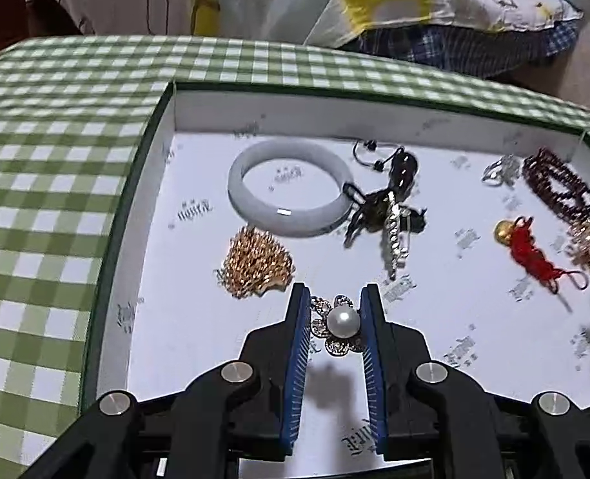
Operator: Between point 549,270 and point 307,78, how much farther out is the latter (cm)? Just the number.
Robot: 16.0
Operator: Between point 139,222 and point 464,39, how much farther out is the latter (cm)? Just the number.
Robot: 47.3
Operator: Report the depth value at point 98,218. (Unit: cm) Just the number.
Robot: 19.0
